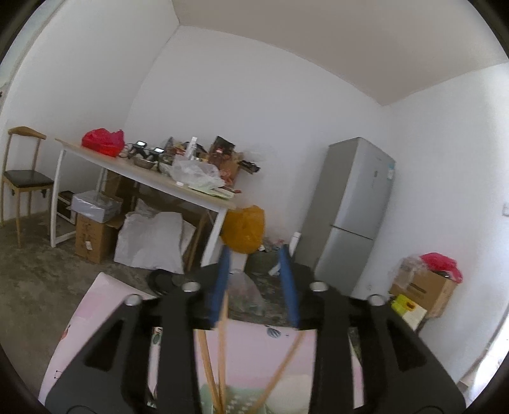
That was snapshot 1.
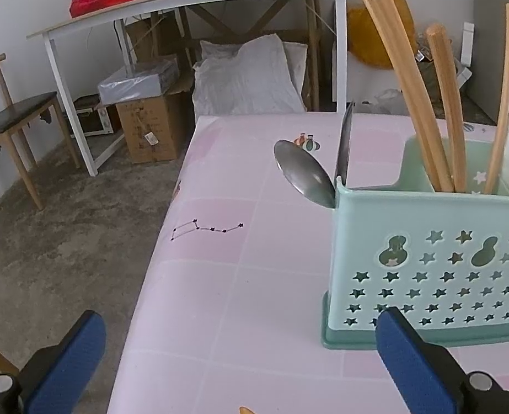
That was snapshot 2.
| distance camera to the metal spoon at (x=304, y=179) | 17 centimetres |
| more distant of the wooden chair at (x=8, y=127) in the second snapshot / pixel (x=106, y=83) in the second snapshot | pixel (x=106, y=83) in the second snapshot |
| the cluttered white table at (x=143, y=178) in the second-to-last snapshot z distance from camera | 80 centimetres |
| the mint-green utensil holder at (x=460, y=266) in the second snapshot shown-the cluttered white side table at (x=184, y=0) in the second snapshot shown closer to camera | the mint-green utensil holder |
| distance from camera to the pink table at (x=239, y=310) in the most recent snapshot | 28 centimetres |
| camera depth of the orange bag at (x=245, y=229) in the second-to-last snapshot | 172 centimetres |
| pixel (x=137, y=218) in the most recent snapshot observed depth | 120 centimetres |
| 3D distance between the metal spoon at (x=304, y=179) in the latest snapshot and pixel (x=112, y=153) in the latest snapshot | 167 centimetres |
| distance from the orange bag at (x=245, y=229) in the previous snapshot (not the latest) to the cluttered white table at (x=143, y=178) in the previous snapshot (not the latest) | 108 centimetres |
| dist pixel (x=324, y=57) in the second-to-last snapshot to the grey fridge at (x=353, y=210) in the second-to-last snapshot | 211 centimetres |
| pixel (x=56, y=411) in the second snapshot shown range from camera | 6 centimetres |
